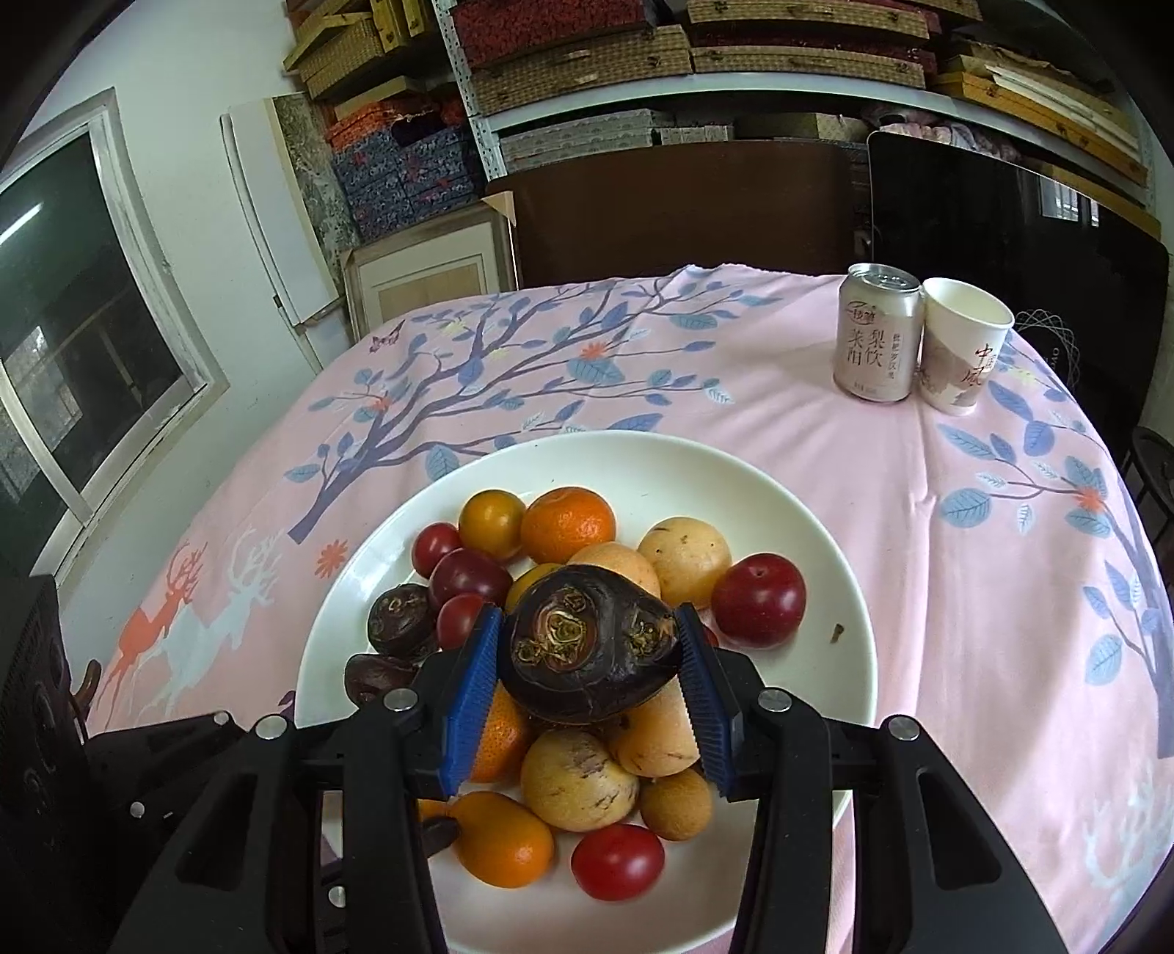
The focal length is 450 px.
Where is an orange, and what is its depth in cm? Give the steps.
Pixel: (564, 521)
Endpoints: (521, 544), (606, 503)
Apparent size = √((606 - 521)² + (544 - 503)²) = 94 px
True size ≈ 4.4 cm
Depth = focal length · true size / apparent size = 450 · 4.4 / 94 = 21.1 cm
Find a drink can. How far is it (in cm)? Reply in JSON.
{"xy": [882, 312], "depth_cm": 22.9}
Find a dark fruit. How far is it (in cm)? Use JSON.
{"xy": [588, 647], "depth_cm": 10.3}
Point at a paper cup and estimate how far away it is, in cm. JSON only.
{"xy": [943, 385], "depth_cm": 23.9}
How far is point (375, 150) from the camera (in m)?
0.98
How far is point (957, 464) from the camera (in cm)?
21.5
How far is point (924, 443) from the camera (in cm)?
23.7
